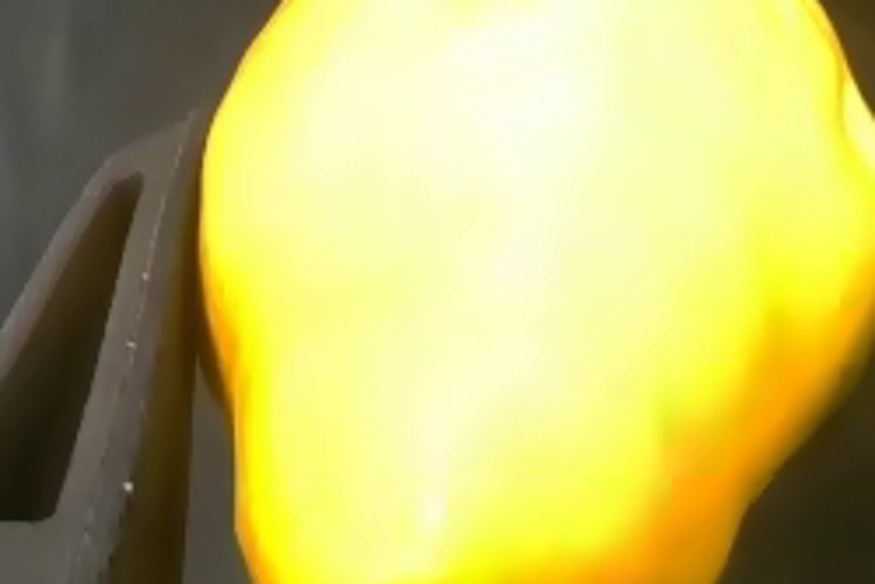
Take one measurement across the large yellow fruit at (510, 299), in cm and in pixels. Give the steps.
True span ≈ 6.0 cm
Endpoints: (222, 112), (774, 470)
Span in pixels = √((774 - 222)² + (470 - 112)²) = 658 px
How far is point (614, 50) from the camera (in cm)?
9.5
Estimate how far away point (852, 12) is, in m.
0.212
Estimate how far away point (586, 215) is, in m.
0.088
